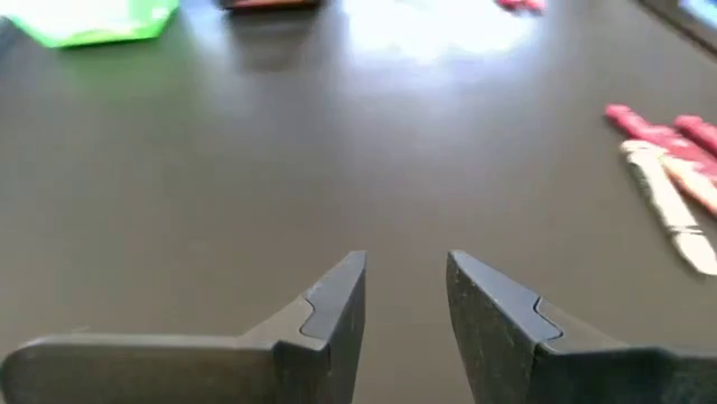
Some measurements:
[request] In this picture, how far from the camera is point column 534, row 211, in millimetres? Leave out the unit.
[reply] 216
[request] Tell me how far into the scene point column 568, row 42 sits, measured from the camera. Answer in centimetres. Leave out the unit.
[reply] 32.7
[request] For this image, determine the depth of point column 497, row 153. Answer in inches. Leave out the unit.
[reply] 9.8
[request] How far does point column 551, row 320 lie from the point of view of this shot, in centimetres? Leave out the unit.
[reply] 6.3
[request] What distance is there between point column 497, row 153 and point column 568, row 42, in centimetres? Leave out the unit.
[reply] 16.6
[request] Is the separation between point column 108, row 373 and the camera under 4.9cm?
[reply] Yes
